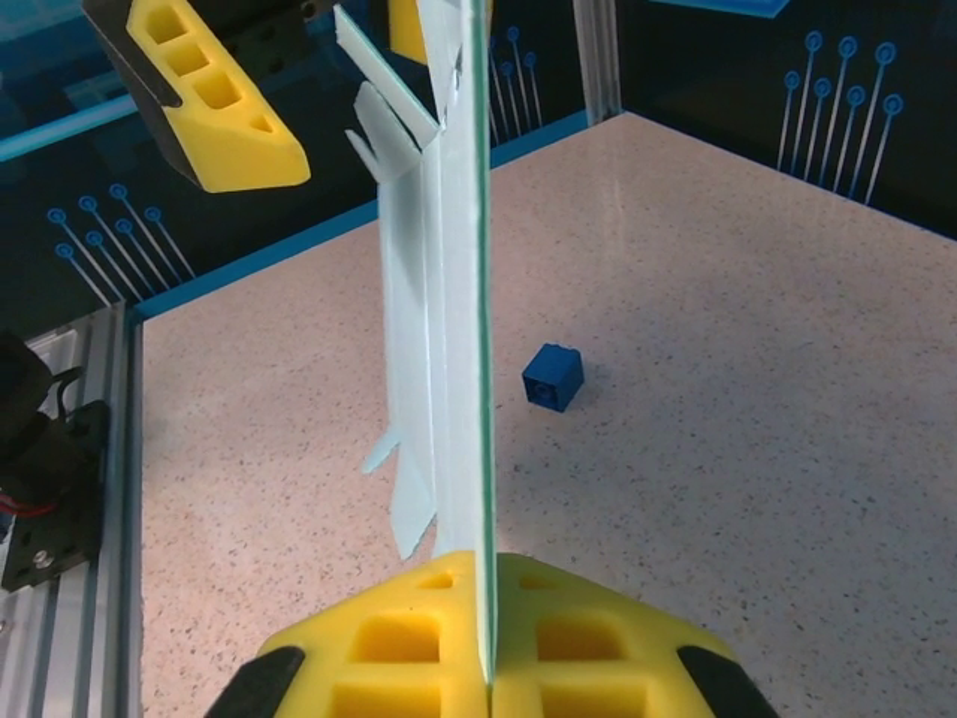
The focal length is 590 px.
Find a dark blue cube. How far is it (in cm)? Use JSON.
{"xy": [552, 374], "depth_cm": 44.2}
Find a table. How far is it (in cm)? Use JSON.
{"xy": [778, 389], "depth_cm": 42.2}
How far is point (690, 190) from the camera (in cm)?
64.0
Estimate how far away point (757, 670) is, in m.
0.30
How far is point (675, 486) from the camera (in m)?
0.39
